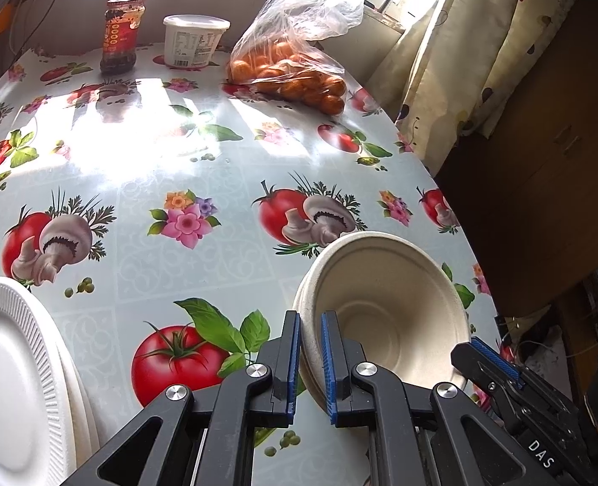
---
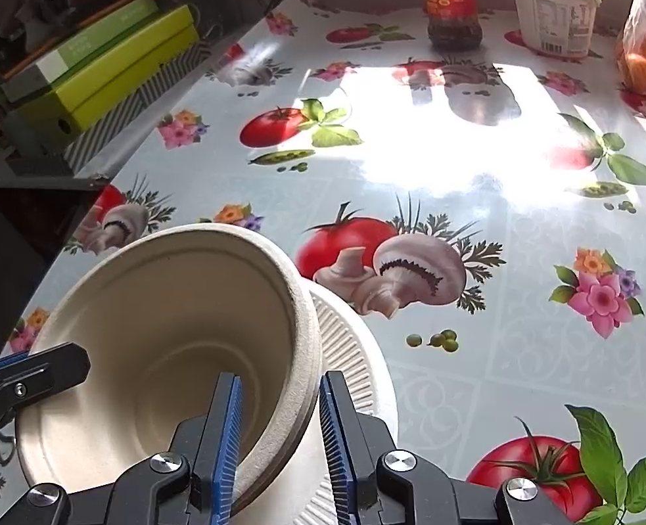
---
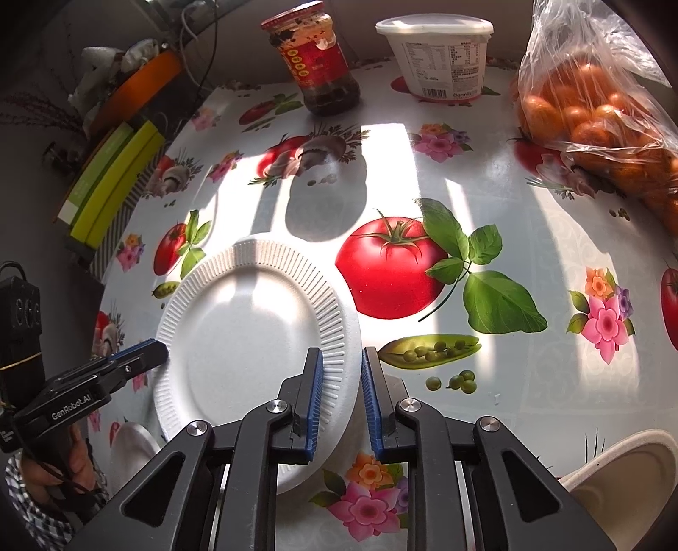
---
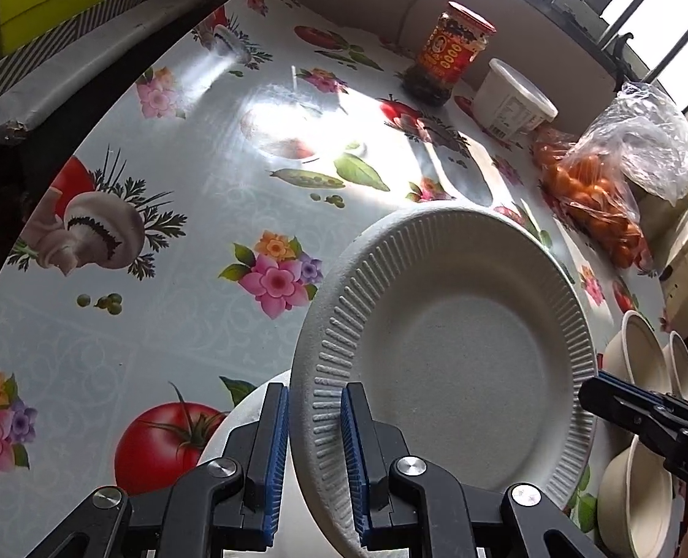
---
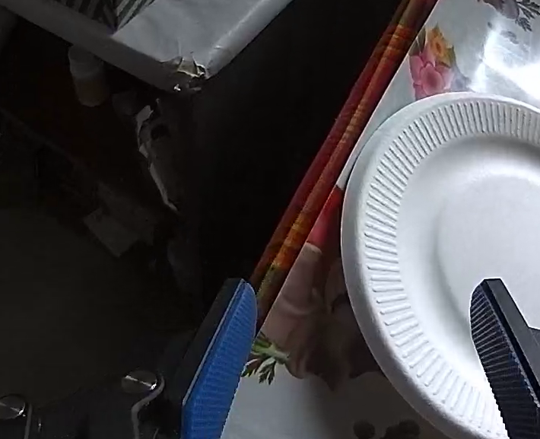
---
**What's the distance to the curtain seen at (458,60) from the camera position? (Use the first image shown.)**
0.380 metres

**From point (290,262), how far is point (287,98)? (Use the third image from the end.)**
0.316 metres

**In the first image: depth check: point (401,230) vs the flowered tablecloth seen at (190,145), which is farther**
Point (401,230)

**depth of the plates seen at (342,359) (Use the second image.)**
0.171 metres

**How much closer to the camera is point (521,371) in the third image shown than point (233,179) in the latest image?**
0.354 metres

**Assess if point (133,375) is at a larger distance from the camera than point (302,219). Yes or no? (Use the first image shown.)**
No

